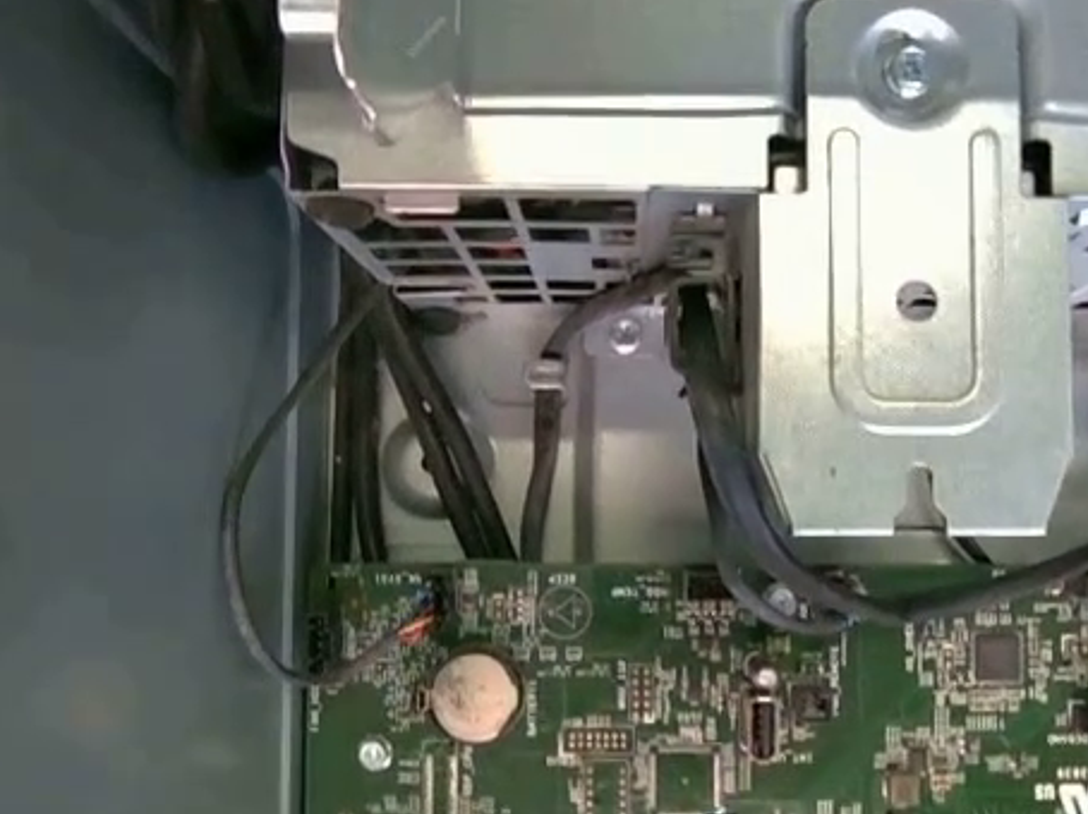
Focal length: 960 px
After rotating this photo by 180 degrees, is the perforated sheet-metal drive cage to the left or right of the round coin battery at x=470, y=695? Answer: left
From the camera's viewpoint, on which side of the perforated sheet-metal drive cage is the round coin battery at x=470, y=695 located: left or right? Answer: left
If the items were listed from top to bottom as they appear in the image, would the round coin battery at x=470, y=695 come before the perforated sheet-metal drive cage? Answer: no
With fake shallow focus locked on the nearest part of the scene, which of the round coin battery at x=470, y=695 or the perforated sheet-metal drive cage would look crisper? Answer: the perforated sheet-metal drive cage
